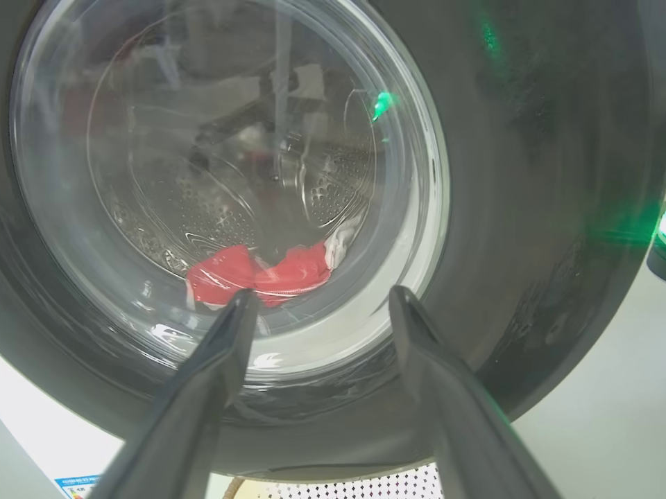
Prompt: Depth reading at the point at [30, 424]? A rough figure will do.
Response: Measured from the camera, the point at [30, 424] is 347 mm away.

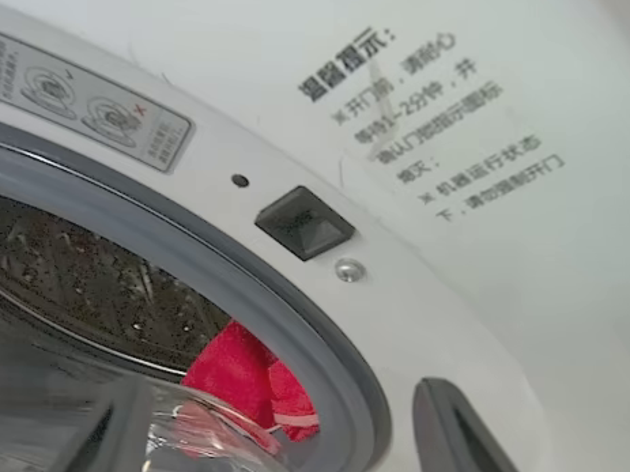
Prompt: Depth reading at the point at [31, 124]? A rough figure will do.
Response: Measured from the camera, the point at [31, 124] is 194 mm away.

